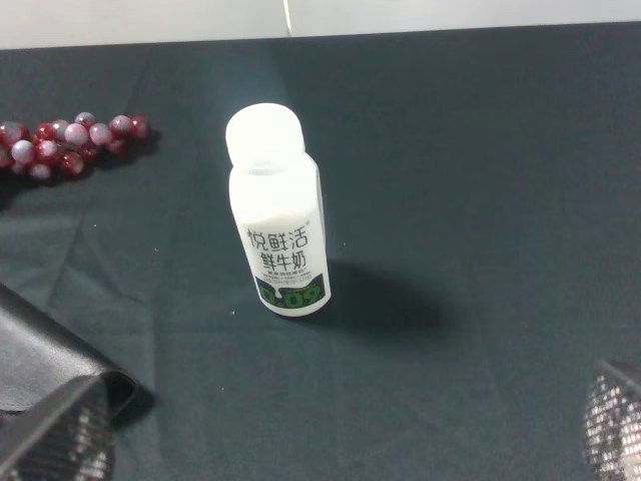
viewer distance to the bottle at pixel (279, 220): 341 millimetres
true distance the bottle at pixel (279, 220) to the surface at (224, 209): 167 millimetres
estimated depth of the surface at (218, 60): 641 millimetres
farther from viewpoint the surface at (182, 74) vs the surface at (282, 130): The surface at (182, 74)
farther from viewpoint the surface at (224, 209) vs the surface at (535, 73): The surface at (535, 73)
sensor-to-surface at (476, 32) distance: 637 millimetres
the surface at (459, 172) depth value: 503 millimetres
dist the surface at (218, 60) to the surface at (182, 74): 41 millimetres
